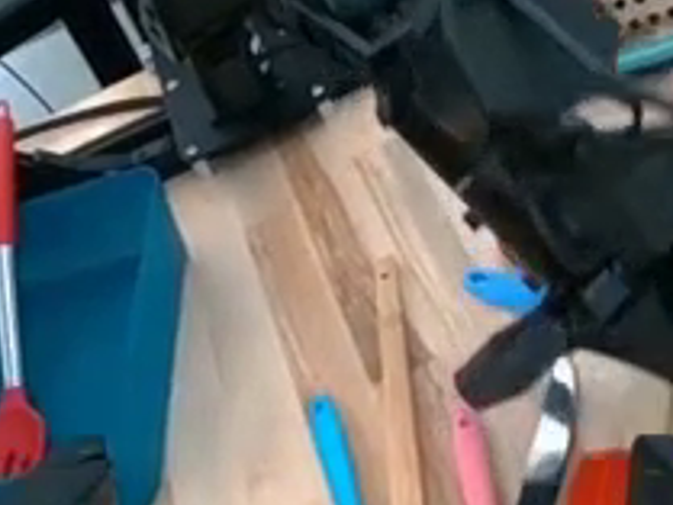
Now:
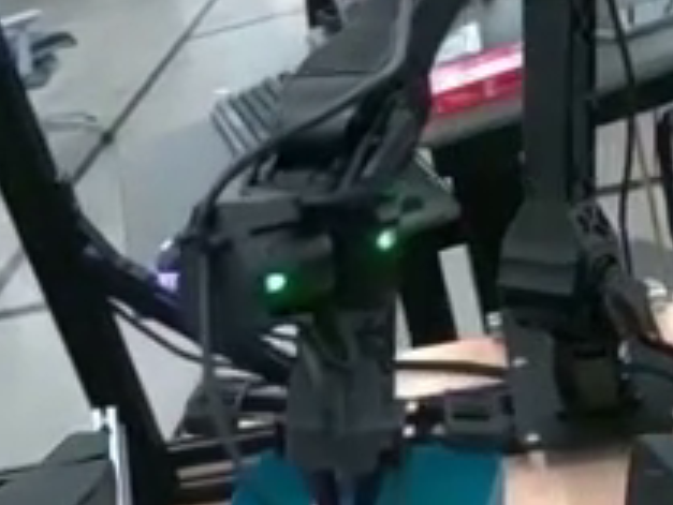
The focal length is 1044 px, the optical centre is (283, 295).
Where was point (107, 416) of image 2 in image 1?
out of view
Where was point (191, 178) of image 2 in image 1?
out of view
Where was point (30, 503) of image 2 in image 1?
on the gripper
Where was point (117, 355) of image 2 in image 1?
out of view
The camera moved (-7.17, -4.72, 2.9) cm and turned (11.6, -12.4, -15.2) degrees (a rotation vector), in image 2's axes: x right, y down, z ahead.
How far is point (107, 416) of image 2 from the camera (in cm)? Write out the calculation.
Match in image 1: out of view, so can't triangulate
Estimated depth ≈ 81.3 cm
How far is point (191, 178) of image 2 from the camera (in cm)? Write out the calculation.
Match in image 1: out of view, so can't triangulate
Estimated depth ≈ 134.9 cm
